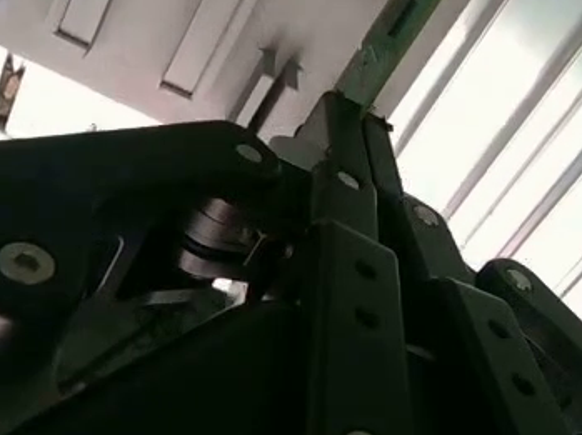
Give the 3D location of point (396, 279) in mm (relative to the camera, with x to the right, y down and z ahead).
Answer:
(15, 9, 98)

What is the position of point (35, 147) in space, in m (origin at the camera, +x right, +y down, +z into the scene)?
(-0.035, -0.010, 0.091)

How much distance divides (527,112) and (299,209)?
0.20 metres

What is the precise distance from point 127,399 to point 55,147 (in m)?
0.04

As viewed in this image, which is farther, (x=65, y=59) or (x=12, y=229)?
(x=65, y=59)

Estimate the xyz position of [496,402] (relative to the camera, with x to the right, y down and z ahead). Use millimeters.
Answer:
(25, 22, 81)

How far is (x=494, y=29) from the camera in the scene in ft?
0.86

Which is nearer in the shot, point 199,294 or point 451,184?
point 199,294

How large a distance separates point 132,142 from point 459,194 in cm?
22.7

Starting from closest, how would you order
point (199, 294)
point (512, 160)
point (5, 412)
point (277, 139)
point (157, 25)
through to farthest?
point (5, 412) < point (199, 294) < point (277, 139) < point (157, 25) < point (512, 160)

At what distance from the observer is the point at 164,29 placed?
252 millimetres

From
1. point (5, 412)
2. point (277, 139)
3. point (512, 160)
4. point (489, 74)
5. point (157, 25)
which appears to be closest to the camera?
point (5, 412)

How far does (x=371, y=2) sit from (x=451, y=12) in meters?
0.03

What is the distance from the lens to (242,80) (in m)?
0.26

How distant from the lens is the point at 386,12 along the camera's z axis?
17.2 cm

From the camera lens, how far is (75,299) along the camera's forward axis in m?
0.07

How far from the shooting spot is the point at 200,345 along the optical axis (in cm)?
8.0

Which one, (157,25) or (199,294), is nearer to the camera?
(199,294)

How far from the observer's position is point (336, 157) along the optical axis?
132 millimetres

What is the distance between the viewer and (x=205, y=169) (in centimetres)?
10.7

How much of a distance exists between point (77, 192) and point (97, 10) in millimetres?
175

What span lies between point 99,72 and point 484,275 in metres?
0.19

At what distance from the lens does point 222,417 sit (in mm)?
72
